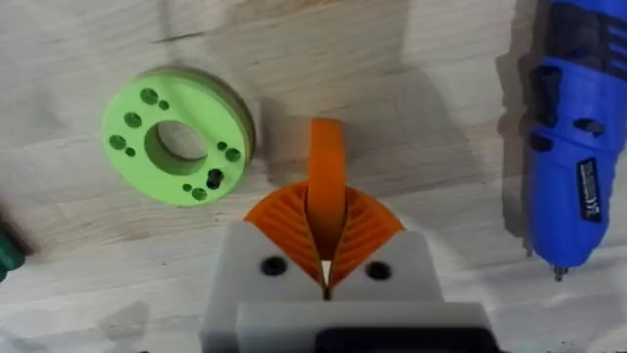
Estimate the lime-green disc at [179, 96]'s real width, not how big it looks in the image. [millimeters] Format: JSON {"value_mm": 88}
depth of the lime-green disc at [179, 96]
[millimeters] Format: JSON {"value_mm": 203}
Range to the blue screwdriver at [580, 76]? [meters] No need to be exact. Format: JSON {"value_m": 0.19}
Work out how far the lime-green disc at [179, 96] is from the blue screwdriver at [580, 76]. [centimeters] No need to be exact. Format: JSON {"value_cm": 22}
